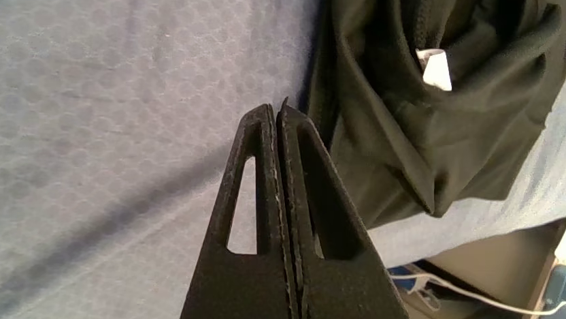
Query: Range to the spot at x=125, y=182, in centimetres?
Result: 19 centimetres from the camera.
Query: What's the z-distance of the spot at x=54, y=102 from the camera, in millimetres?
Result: The spot at x=54, y=102 sits about 159 millimetres away.
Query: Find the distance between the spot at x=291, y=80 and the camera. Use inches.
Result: Looks like 9 inches.
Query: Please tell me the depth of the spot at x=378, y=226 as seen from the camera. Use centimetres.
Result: The spot at x=378, y=226 sits about 36 centimetres away.
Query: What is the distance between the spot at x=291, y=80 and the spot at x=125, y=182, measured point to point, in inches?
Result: ~4 inches
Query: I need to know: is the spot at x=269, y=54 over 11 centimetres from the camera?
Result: Yes
